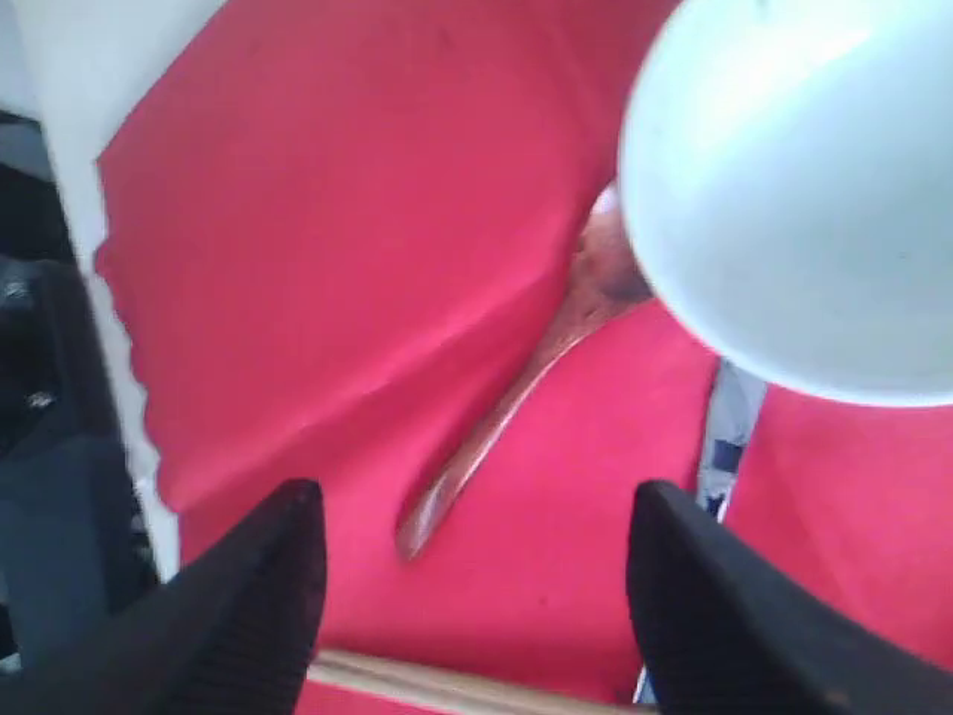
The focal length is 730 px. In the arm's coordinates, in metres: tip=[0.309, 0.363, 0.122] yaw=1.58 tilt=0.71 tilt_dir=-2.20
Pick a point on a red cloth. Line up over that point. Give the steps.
Red cloth: at (352, 186)
Going straight down, the gripper lands at: (714, 454)
Gap right in the image ≈ -0.161 m
Gap up in the image ≈ 0.104 m
Image right, in the arm's axes = (cos(yaw), sin(yaw)) = (cos(1.58), sin(1.58)) = (-0.009, 1.000)
Image up, in the arm's axes = (-sin(yaw), cos(yaw)) = (-1.000, -0.009)
Move = gap right * image right + gap up * image up = -0.161 * (-0.009, 1.000) + 0.104 * (-1.000, -0.009) = (-0.103, -0.162) m
Goal = tip + move = (0.309, 0.363) + (-0.103, -0.162) = (0.206, 0.201) m
Length of the move = sqrt((-0.103)^2 + (-0.162)^2) = 0.192 m
Lined up before the move (within 0.02 m)? 0.192 >= 0.02, so no
